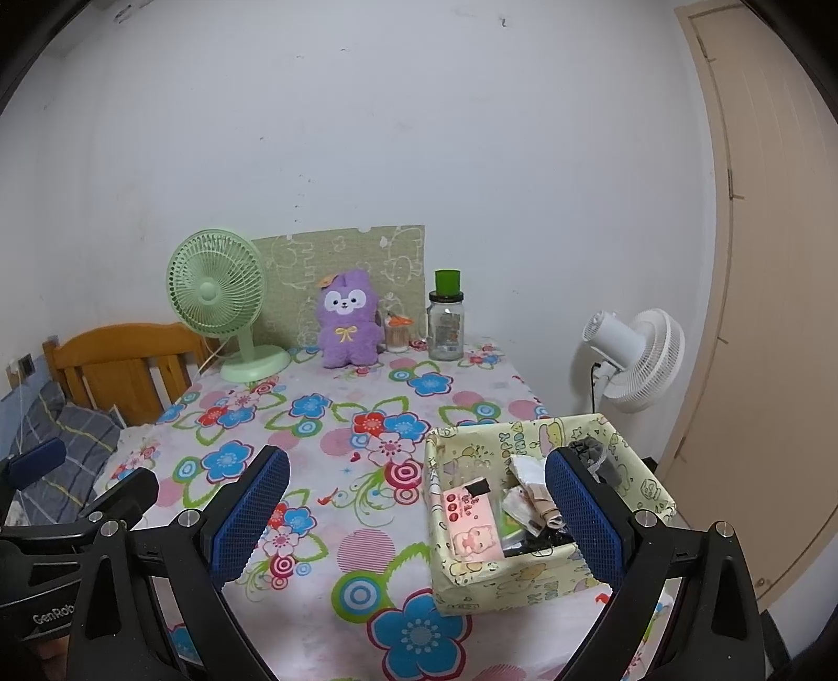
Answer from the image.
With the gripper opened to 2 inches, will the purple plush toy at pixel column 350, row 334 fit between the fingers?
no
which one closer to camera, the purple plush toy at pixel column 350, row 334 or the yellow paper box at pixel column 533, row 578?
the yellow paper box
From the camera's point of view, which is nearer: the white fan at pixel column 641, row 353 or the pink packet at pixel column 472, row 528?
the pink packet
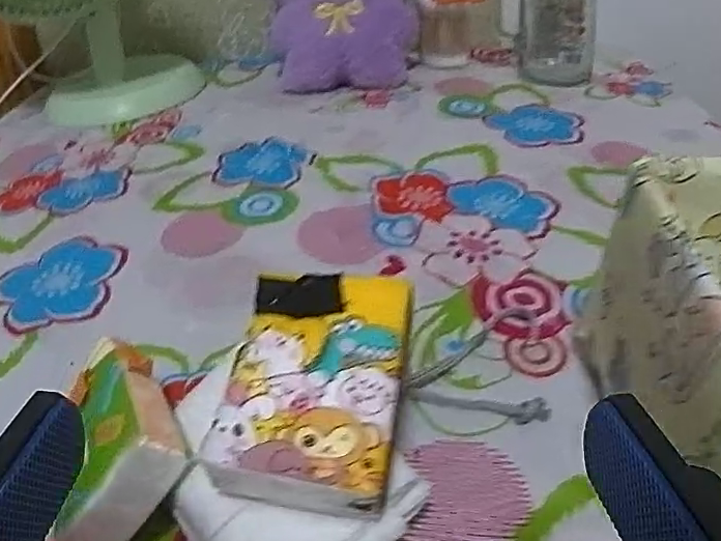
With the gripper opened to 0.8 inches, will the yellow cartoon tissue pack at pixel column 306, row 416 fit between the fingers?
no
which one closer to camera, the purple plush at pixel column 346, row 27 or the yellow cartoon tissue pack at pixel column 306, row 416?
the yellow cartoon tissue pack
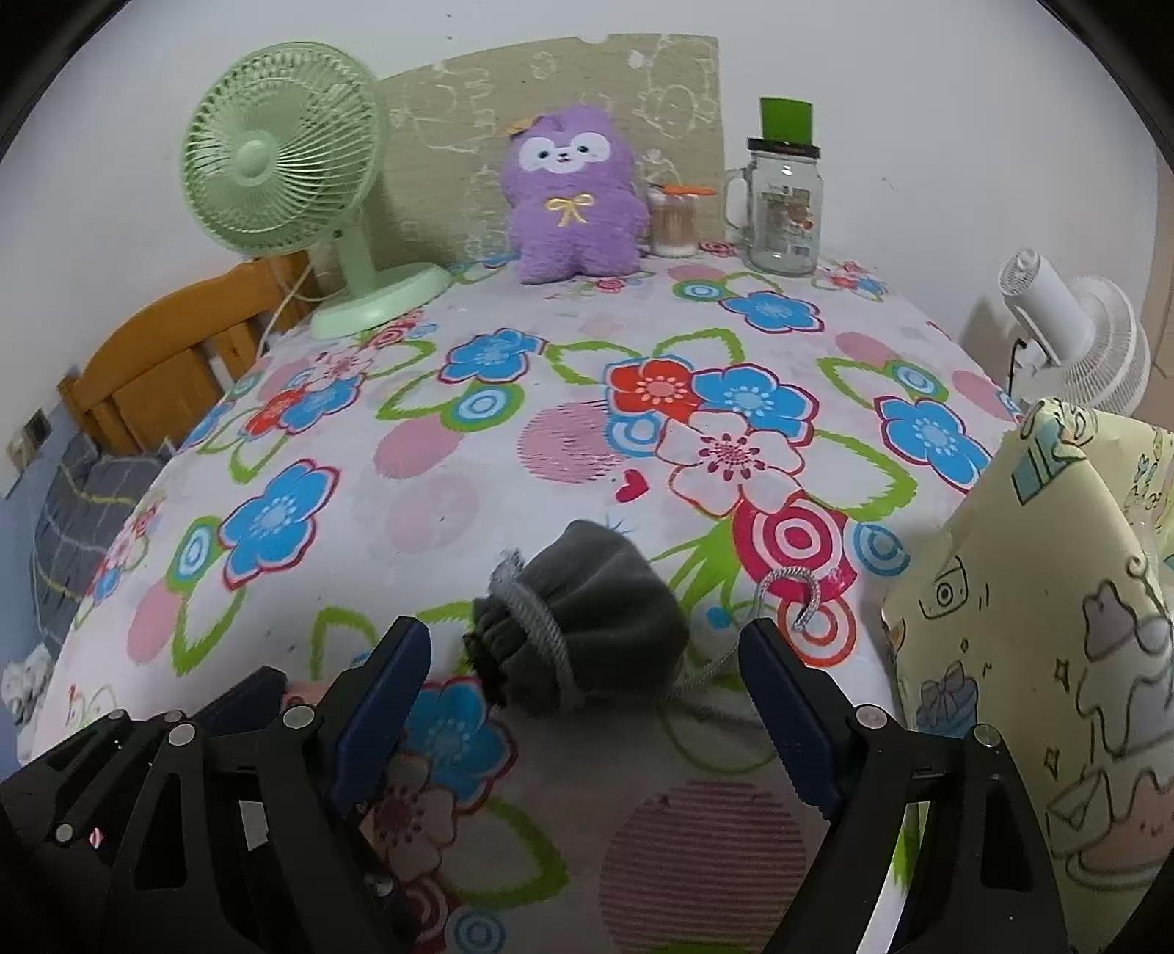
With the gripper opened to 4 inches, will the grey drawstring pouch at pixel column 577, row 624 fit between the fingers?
yes
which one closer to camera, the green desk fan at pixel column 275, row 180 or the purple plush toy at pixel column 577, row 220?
the green desk fan
